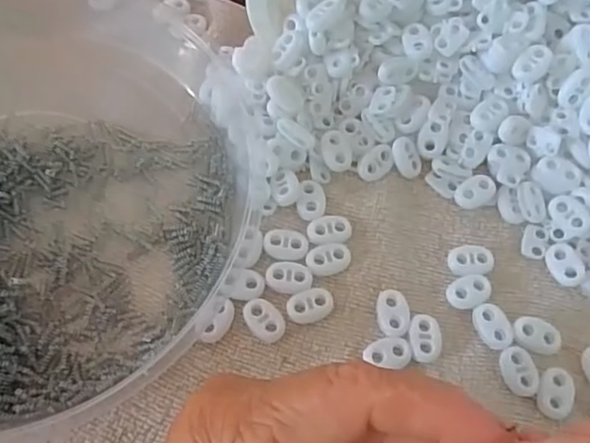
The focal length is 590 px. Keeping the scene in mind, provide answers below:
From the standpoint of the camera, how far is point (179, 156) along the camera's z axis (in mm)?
310

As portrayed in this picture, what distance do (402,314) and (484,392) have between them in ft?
0.165

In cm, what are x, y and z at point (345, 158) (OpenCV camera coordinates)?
(2.6, -3.3, 30.8)

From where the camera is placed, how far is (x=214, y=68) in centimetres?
33.0

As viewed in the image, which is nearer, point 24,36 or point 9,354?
point 9,354

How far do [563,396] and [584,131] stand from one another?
0.131m

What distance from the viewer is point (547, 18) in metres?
0.315

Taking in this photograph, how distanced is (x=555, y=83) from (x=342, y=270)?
0.148 metres

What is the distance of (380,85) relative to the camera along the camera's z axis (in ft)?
1.044

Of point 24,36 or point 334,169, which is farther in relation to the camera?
point 24,36

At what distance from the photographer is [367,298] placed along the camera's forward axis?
0.283m

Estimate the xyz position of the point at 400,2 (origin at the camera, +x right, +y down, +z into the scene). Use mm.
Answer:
(55, -114, 308)

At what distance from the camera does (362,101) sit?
0.318 m

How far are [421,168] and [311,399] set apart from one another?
18.7 centimetres

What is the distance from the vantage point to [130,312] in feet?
0.903

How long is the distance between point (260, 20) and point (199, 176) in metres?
0.089

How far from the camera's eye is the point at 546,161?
0.991 feet

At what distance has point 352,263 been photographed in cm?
29.2

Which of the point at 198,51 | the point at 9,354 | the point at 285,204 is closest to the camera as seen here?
the point at 9,354

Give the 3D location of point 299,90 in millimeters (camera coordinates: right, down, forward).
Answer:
(2, -69, 313)

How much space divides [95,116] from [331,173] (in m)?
0.131

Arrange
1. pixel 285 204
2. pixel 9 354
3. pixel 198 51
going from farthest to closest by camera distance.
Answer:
pixel 198 51 → pixel 285 204 → pixel 9 354
